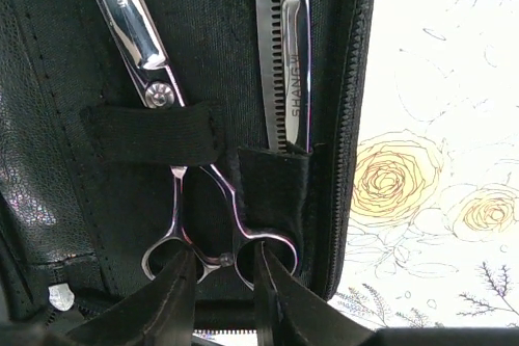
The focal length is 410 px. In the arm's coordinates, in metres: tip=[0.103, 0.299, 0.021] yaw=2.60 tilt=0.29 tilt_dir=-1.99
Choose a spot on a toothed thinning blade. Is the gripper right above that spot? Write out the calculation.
Toothed thinning blade: pixel (268, 2)
Spot straight below the gripper: (224, 256)
Error right in the picture ≈ 0.012 m
Error up in the picture ≈ 0.084 m
Picture right, in the arm's axes = (cos(yaw), sin(yaw)) = (cos(2.60), sin(2.60)) = (-0.857, 0.516)
Picture up, in the arm's axes = (-sin(yaw), cos(yaw)) = (-0.516, -0.857)
Move = error right * picture right + error up * picture up = 0.012 * (-0.857, 0.516) + 0.084 * (-0.516, -0.857) = (-0.054, -0.066) m
Goal = tip + move = (0.103, 0.299) + (-0.054, -0.066) = (0.049, 0.233) m
Distance to move = sqrt((-0.054)^2 + (-0.066)^2) = 0.085 m
Lined up (within 0.02 m)? 0.085 >= 0.02, so no
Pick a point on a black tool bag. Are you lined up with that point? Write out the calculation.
Black tool bag: pixel (12, 74)
Spot straight below the gripper: (224, 256)
Error right in the picture ≈ -0.059 m
Error up in the picture ≈ 0.066 m
Picture right, in the arm's axes = (cos(yaw), sin(yaw)) = (cos(2.60), sin(2.60)) = (-0.857, 0.516)
Picture up, in the arm's axes = (-sin(yaw), cos(yaw)) = (-0.516, -0.857)
Move = error right * picture right + error up * picture up = -0.059 * (-0.857, 0.516) + 0.066 * (-0.516, -0.857) = (0.017, -0.087) m
Goal = tip + move = (0.103, 0.299) + (0.017, -0.087) = (0.120, 0.212) m
Distance to move = sqrt(0.017^2 + (-0.087)^2) = 0.089 m
Lined up (within 0.02 m)? 0.089 >= 0.02, so no
